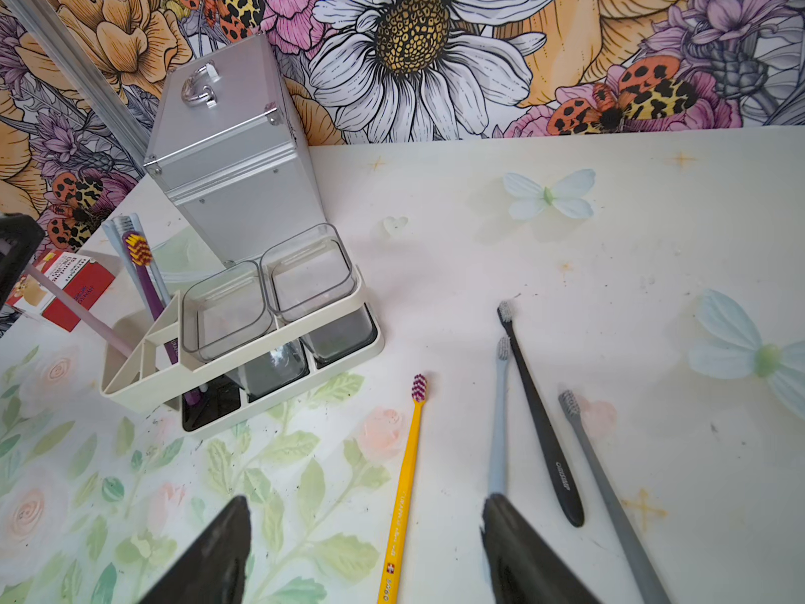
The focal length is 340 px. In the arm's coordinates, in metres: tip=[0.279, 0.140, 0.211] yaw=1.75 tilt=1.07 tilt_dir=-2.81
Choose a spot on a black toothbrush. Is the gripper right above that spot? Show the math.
Black toothbrush: at (564, 485)
Where the gripper would land: (435, 541)
Offset right in the picture ≈ 0.100 m
Offset up in the picture ≈ 0.034 m
Picture right, in the arm's axes = (cos(yaw), sin(yaw)) = (cos(1.75), sin(1.75)) = (-0.178, 0.984)
Picture up, in the arm's axes = (-sin(yaw), cos(yaw)) = (-0.984, -0.178)
Move = offset right * picture right + offset up * picture up = 0.100 * (-0.178, 0.984) + 0.034 * (-0.984, -0.178) = (-0.051, 0.092) m
New position = tip + move = (0.279, 0.140) + (-0.051, 0.092) = (0.228, 0.232) m
Distance to move = sqrt((-0.051)^2 + 0.092^2) = 0.105 m
Lined up (within 0.02 m)? 0.105 >= 0.02, so no
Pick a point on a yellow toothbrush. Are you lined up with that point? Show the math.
Yellow toothbrush: at (403, 500)
Where the gripper would land: (435, 541)
Offset right in the picture ≈ -0.023 m
Offset up in the picture ≈ 0.026 m
Picture right, in the arm's axes = (cos(yaw), sin(yaw)) = (cos(1.75), sin(1.75)) = (-0.178, 0.984)
Picture up, in the arm's axes = (-sin(yaw), cos(yaw)) = (-0.984, -0.178)
Move = offset right * picture right + offset up * picture up = -0.023 * (-0.178, 0.984) + 0.026 * (-0.984, -0.178) = (-0.021, -0.027) m
New position = tip + move = (0.279, 0.140) + (-0.021, -0.027) = (0.258, 0.113) m
Distance to move = sqrt((-0.021)^2 + (-0.027)^2) = 0.034 m
Lined up (within 0.02 m)? 0.034 >= 0.02, so no
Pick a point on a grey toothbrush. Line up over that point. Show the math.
Grey toothbrush: at (648, 582)
Where the gripper would land: (435, 541)
Offset right in the picture ≈ 0.136 m
Offset up in the picture ≈ -0.020 m
Picture right, in the arm's axes = (cos(yaw), sin(yaw)) = (cos(1.75), sin(1.75)) = (-0.178, 0.984)
Picture up, in the arm's axes = (-sin(yaw), cos(yaw)) = (-0.984, -0.178)
Move = offset right * picture right + offset up * picture up = 0.136 * (-0.178, 0.984) + (-0.020) * (-0.984, -0.178) = (-0.005, 0.137) m
New position = tip + move = (0.279, 0.140) + (-0.005, 0.137) = (0.274, 0.277) m
Distance to move = sqrt((-0.005)^2 + 0.137^2) = 0.137 m
Lined up before the move (within 0.02 m)? 0.137 >= 0.02, so no
